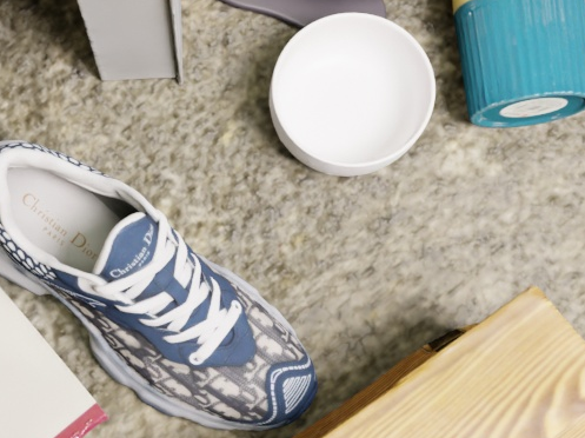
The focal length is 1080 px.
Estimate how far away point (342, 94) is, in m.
0.685
